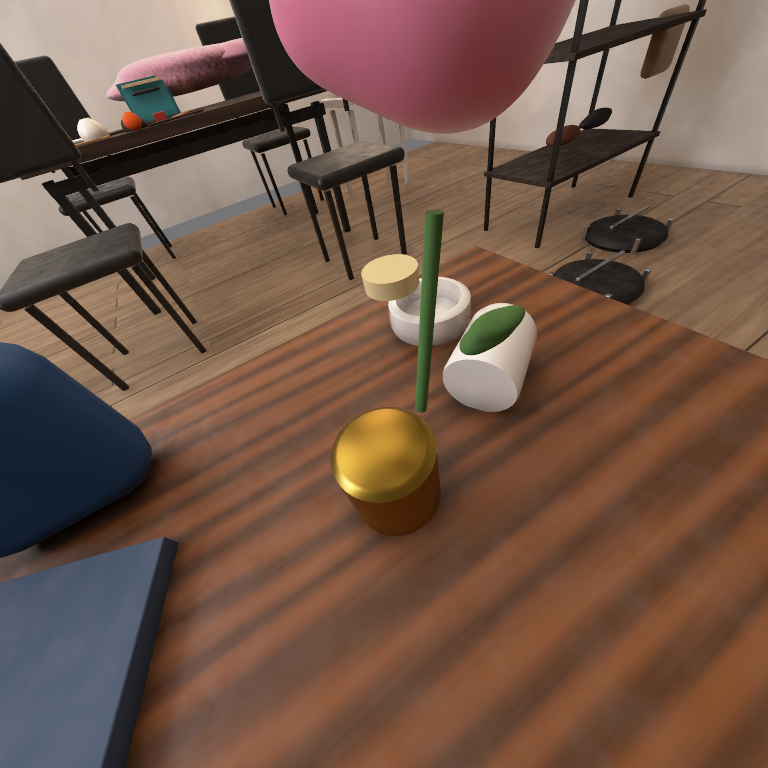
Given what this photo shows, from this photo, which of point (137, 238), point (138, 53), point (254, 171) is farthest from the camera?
point (254, 171)

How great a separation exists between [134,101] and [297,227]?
3.477 ft

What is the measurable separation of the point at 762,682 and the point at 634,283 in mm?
1336

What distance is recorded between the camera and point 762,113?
5.248 feet

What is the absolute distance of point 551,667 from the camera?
26.3cm

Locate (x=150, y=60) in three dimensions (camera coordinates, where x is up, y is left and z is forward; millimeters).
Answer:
(1593, 1150, 1525)

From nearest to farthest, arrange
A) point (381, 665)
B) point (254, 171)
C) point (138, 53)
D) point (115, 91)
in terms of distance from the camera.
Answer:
1. point (381, 665)
2. point (115, 91)
3. point (138, 53)
4. point (254, 171)

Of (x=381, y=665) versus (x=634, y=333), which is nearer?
(x=381, y=665)

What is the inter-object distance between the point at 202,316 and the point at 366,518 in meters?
1.794

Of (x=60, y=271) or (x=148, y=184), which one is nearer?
(x=60, y=271)

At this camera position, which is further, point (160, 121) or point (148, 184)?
point (148, 184)

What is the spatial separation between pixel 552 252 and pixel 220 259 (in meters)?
2.165

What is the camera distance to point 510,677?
264mm

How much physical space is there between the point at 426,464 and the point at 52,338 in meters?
2.610

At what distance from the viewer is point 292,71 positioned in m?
1.370

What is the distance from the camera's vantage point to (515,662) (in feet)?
0.883

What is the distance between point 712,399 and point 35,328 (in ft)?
10.365

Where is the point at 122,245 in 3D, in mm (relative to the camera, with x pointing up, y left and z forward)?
(510, 962, 1139)

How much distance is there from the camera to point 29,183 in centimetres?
244.9

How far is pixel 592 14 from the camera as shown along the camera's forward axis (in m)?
1.941

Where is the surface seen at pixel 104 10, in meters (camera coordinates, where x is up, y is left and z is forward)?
(2.646, 1.980, 2.193)

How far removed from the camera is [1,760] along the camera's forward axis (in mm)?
264

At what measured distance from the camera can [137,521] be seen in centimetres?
42.5
